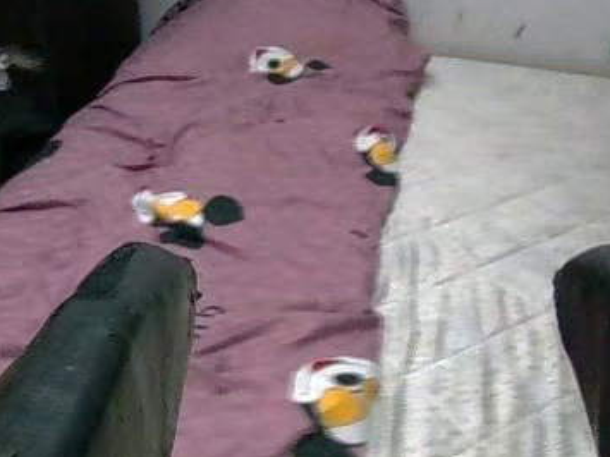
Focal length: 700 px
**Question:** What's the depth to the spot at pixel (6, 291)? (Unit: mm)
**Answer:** 662 millimeters.

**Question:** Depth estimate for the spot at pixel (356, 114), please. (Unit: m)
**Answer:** 1.004 meters.

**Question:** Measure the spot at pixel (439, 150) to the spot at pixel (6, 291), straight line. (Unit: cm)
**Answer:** 60.0 centimeters.

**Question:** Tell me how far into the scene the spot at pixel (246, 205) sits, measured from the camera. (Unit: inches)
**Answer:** 31.9 inches.

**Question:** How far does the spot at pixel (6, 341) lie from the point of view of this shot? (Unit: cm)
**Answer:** 59.8 centimeters.

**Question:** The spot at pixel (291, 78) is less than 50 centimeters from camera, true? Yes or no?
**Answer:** No.

